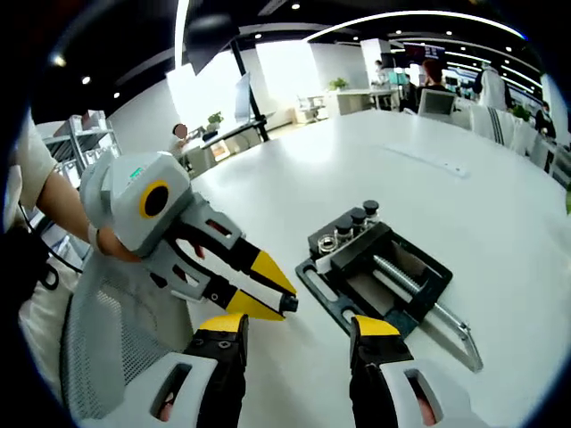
The point at column 194, row 324 lies at roughly 8 inches from the camera.
The point at column 397, row 274 sits 6 inches from the camera.
Compared with the point at column 365, row 285, the point at column 254, row 68 is farther from the lens by 115 inches.
The picture puts the point at column 316, row 278 at a depth of 9 inches.
The camera sees the point at column 380, row 171 at a depth of 15 inches.
